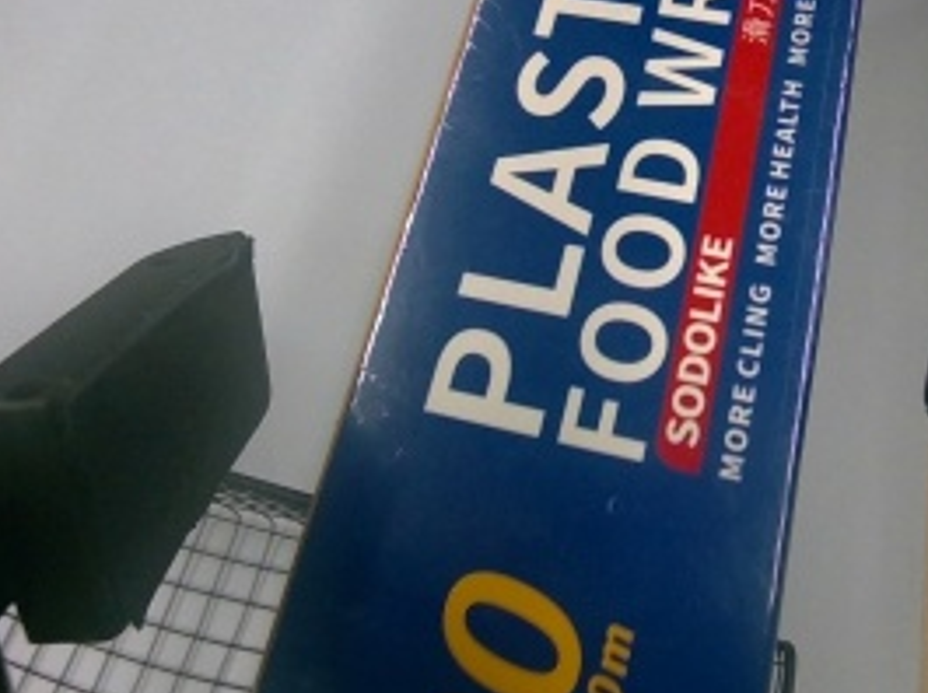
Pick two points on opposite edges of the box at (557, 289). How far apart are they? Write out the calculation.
True span ≈ 4.9 cm
Endpoints: (396, 268), (812, 324)
Span in pixels = sqrt((812 - 396)^2 + (324 - 268)^2) = 420 px
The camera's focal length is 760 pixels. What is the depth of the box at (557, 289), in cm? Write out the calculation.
Distance = focal length * true span / span in pixels = 760 * 4.9 / 420 = 8.9 cm
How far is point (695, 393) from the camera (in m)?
0.085
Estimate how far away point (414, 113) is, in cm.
35.0
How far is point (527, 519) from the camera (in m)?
0.083
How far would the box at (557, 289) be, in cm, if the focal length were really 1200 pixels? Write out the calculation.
Distance = focal length * true span / span in pixels = 1200 * 4.9 / 420 = 14.0 cm
